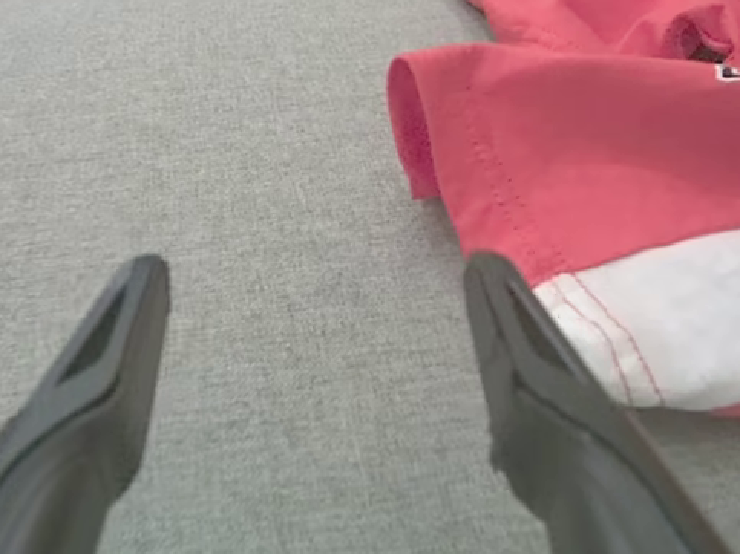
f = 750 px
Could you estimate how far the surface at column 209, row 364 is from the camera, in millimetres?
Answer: 167 millimetres
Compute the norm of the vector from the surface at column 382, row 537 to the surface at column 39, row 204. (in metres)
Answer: 0.135 metres
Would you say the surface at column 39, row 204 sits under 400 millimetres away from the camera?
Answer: yes
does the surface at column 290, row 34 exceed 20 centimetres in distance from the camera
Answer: yes
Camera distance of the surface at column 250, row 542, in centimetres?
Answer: 14.1 centimetres
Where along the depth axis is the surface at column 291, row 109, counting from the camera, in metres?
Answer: 0.243 metres
